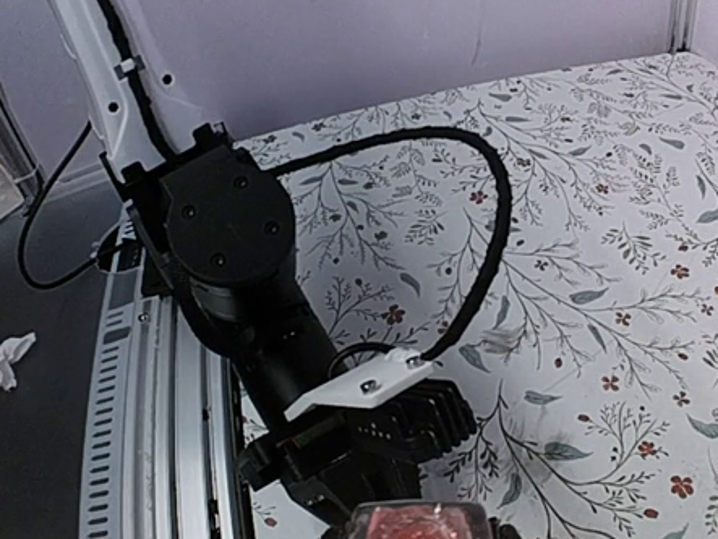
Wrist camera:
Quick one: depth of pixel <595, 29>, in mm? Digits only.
733
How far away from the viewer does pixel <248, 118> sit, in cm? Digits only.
75.1
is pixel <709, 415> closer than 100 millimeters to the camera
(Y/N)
N
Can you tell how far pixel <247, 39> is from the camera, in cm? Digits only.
67.2
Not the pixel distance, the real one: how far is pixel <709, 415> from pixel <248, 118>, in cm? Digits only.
66.5
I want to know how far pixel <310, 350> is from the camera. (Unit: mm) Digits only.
288
